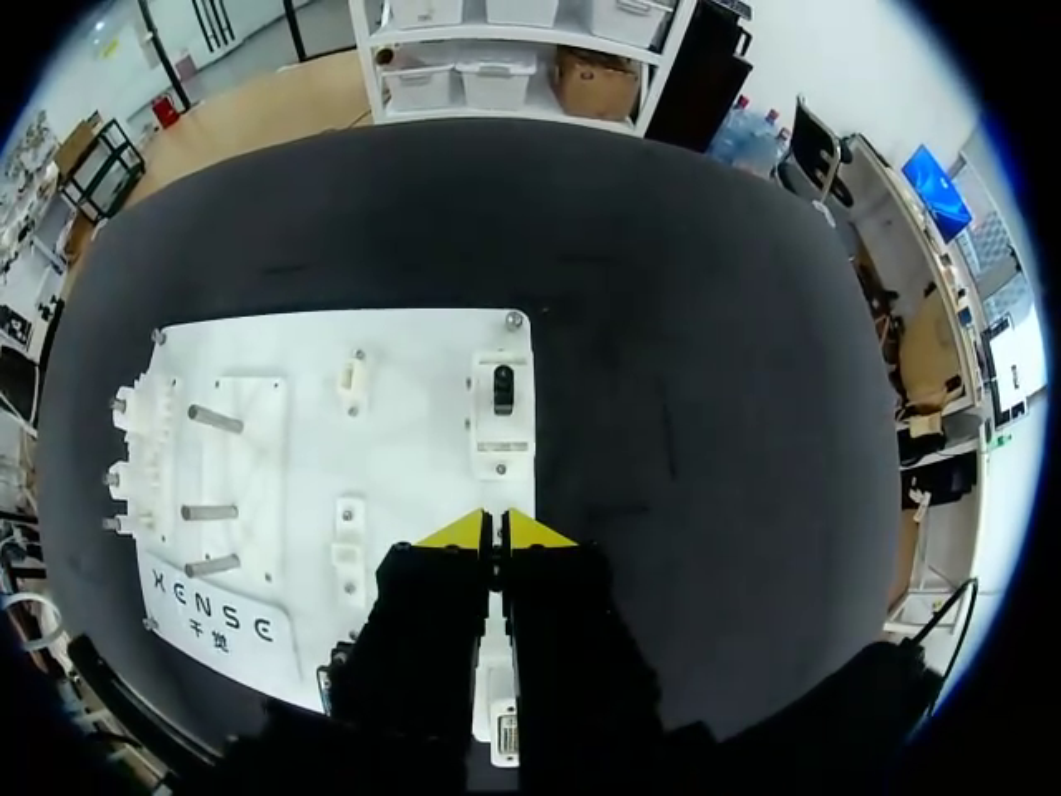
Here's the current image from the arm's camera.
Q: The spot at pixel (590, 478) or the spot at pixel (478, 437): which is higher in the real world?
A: The spot at pixel (478, 437) is higher.
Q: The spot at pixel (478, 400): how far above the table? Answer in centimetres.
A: Its height is 2.7 centimeters.
